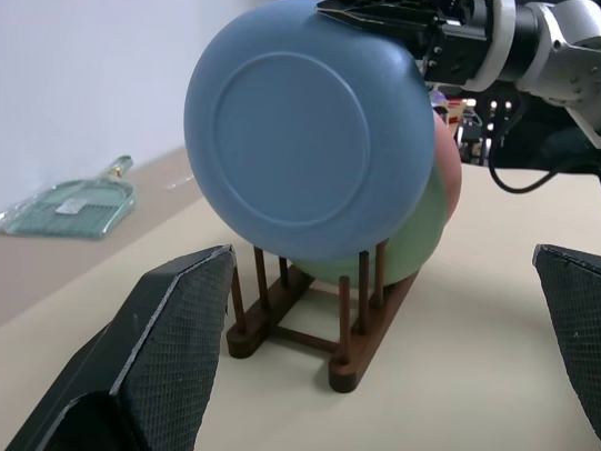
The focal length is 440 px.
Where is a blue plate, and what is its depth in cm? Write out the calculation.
Location: (308, 119)
Endpoints: (194, 72), (420, 195)
Apparent span = sqrt((420 - 194)**2 + (195 - 72)**2) = 257 px
True span ~ 16.6 cm
Depth = focal length * true span / apparent span = 440 * 16.6 / 257 = 28.4 cm
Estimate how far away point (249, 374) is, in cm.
34.5
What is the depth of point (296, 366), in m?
0.354
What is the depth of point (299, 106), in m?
0.260
